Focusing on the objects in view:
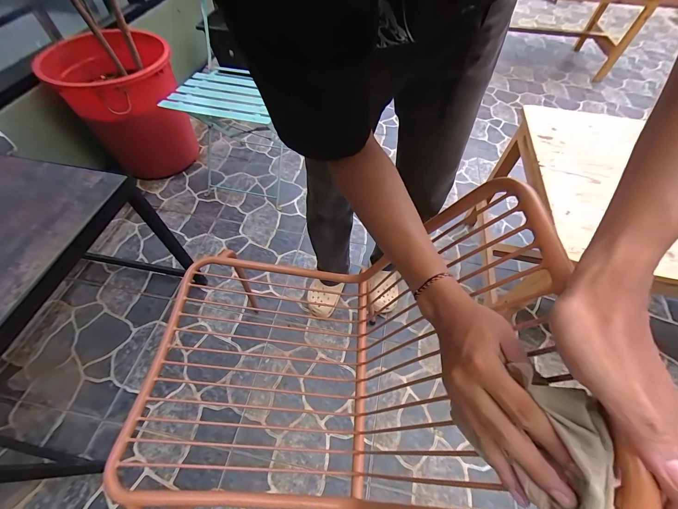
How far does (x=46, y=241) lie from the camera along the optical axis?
559mm

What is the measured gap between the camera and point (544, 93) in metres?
2.05

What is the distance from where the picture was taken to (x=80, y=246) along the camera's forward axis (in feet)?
1.98

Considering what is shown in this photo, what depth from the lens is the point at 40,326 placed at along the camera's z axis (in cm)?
98.8

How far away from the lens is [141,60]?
1239 mm

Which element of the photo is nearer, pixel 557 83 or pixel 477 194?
pixel 477 194

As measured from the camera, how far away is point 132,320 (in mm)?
1052

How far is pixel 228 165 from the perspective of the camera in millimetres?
1523

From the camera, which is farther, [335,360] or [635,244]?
[335,360]

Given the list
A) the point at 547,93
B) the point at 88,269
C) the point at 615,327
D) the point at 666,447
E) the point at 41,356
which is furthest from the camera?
the point at 547,93

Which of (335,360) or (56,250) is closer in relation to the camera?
(56,250)

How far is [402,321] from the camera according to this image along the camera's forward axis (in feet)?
3.47

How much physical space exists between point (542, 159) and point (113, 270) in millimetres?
1519

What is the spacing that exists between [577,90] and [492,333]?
2725 mm

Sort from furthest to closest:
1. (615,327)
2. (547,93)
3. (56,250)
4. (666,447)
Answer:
(547,93) → (56,250) → (615,327) → (666,447)

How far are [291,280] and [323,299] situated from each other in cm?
17.0

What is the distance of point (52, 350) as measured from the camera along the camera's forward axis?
98.2 cm

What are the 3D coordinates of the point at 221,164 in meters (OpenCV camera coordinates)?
(-0.620, -0.479, 1.520)

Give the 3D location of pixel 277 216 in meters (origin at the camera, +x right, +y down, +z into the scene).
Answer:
(-0.283, -0.176, 1.327)

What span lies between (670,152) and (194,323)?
114.8cm

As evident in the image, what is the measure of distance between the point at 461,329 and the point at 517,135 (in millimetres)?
957

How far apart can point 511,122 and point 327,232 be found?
1716 millimetres

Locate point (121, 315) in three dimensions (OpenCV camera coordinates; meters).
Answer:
(-0.801, 0.226, 1.060)
